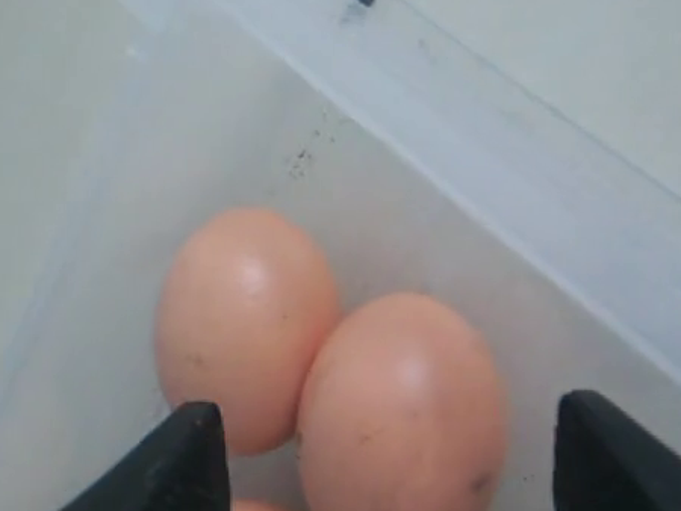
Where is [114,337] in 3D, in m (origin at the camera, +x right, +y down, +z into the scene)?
(-0.075, 0.027, 0.254)

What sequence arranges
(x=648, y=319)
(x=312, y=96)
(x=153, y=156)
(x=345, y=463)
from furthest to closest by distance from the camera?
1. (x=153, y=156)
2. (x=312, y=96)
3. (x=648, y=319)
4. (x=345, y=463)

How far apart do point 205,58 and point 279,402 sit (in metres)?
0.114

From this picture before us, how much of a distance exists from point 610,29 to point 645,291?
5.7 centimetres

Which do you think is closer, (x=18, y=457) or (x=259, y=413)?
(x=259, y=413)

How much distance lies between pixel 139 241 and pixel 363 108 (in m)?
0.092

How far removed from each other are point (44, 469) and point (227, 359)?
0.159m

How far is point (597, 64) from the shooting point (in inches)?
6.32

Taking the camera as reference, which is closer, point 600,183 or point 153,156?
point 600,183

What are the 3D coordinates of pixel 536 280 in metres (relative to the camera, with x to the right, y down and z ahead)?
(0.046, 0.006, 0.173)

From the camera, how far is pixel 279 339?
154mm

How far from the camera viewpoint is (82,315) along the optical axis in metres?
0.262

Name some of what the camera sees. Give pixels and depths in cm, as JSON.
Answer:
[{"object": "box wall", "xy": [578, 213], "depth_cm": 16.6}]

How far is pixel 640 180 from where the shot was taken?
0.517 ft

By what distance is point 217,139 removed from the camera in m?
0.223

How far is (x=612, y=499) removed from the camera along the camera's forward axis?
0.093 meters

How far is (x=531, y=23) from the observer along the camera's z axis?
16.8 centimetres

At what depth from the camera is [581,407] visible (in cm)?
10.7
